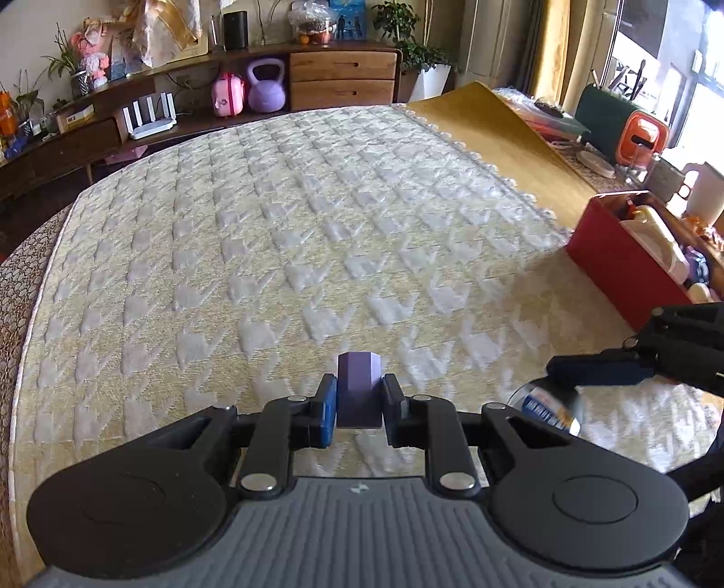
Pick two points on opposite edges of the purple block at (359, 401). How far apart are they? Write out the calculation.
True span ~ 3.5 cm
Edge pixels: (359, 352), (359, 429)
Span in pixels = 429 - 352 = 77 px
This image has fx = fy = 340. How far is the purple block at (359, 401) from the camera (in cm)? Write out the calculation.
Distance from the camera = focal length * true span / span in pixels = 340 * 3.5 / 77 = 15.5 cm
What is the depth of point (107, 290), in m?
0.223
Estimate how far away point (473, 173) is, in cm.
36.9
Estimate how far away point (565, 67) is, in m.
1.126
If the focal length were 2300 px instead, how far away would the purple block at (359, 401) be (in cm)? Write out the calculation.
Distance from the camera = focal length * true span / span in pixels = 2300 * 3.5 / 77 = 104.5 cm
